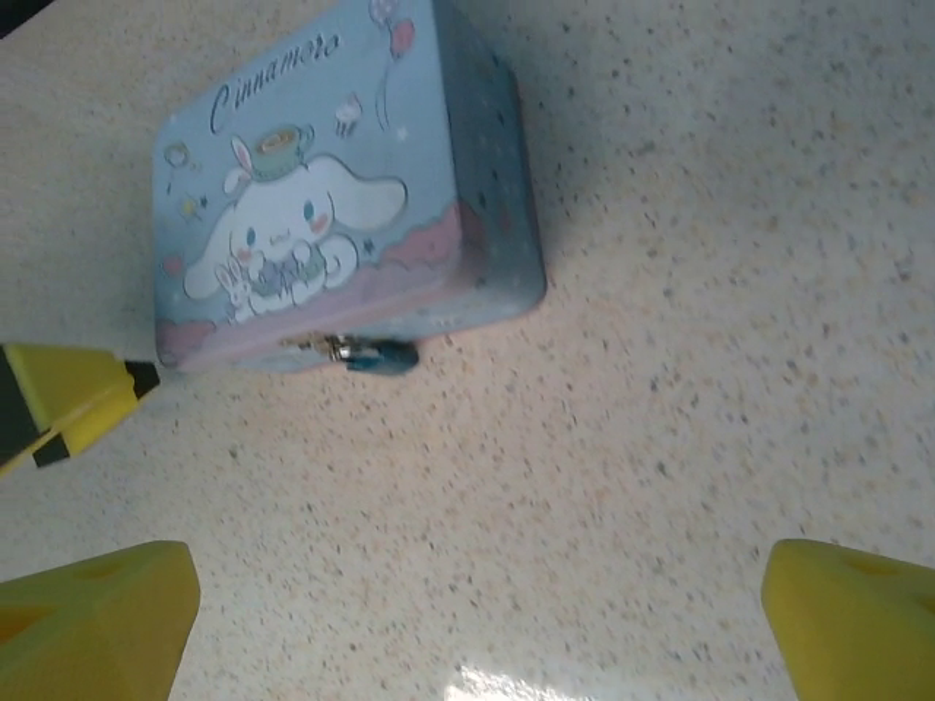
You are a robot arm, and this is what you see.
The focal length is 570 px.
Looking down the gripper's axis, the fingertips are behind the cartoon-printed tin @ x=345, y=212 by 14.7 centimeters.
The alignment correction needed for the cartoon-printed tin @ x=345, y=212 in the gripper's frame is 4.8 centimeters left and 2.6 centimeters up.
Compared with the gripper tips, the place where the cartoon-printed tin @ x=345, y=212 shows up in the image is higher.
